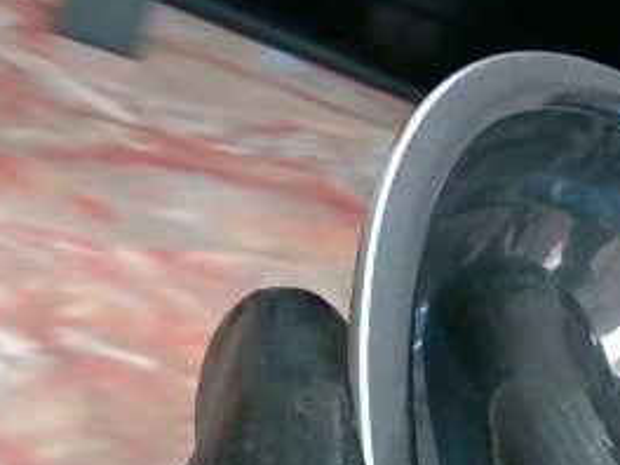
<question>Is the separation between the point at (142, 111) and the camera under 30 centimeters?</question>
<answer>no</answer>
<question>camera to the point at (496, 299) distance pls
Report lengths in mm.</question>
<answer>90 millimeters</answer>
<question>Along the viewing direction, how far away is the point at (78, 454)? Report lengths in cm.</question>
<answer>28.8 centimeters</answer>
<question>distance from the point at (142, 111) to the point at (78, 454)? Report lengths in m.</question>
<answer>0.353 meters</answer>
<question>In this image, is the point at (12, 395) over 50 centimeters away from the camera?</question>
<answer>no</answer>
